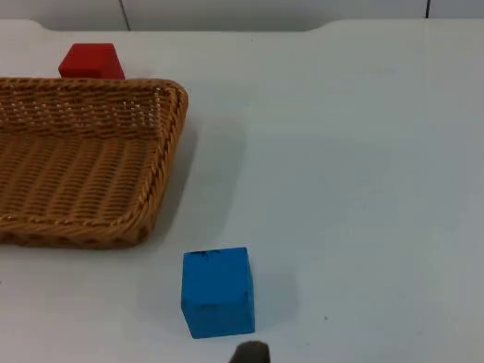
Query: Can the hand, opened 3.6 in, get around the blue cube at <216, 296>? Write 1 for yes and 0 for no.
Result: 1
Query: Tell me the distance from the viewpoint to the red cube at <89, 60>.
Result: 24.5 in
